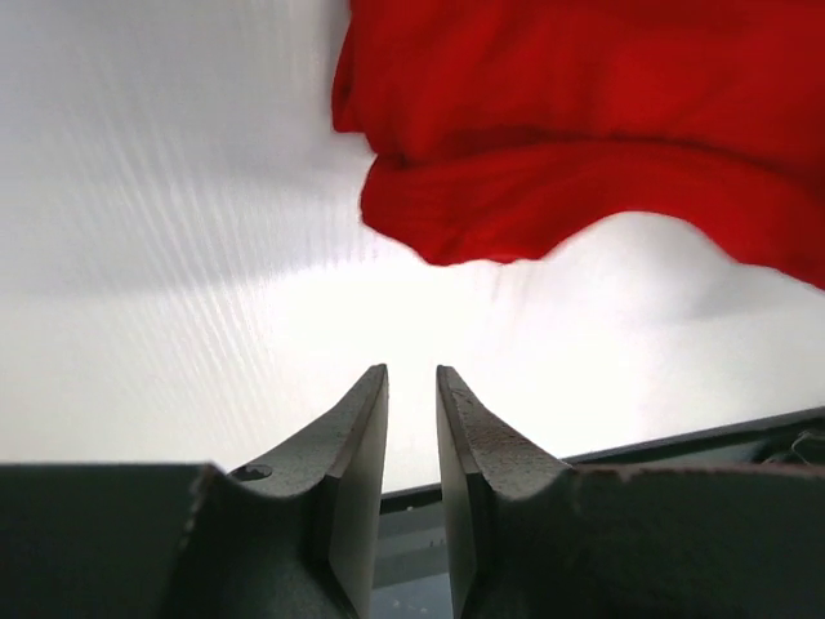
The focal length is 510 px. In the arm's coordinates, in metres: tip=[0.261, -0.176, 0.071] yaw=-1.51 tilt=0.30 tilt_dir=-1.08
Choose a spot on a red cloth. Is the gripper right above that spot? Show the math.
Red cloth: at (520, 121)
Spot straight below the gripper: (358, 262)
Offset right in the picture ~ 0.042 m
Offset up in the picture ~ 0.062 m
Picture right, in the arm's axes = (cos(yaw), sin(yaw)) = (cos(-1.51), sin(-1.51)) = (0.061, -0.998)
Picture up, in the arm's axes = (-sin(yaw), cos(yaw)) = (0.998, 0.061)
Move = offset right * picture right + offset up * picture up = 0.042 * (0.061, -0.998) + 0.062 * (0.998, 0.061) = (0.064, -0.038) m
Target = tip + move = (0.261, -0.176) + (0.064, -0.038) = (0.325, -0.214) m
Distance to move = sqrt(0.064**2 + (-0.038)**2) = 0.074 m
Lined up (within 0.02 m)? 0.074 >= 0.02, so no
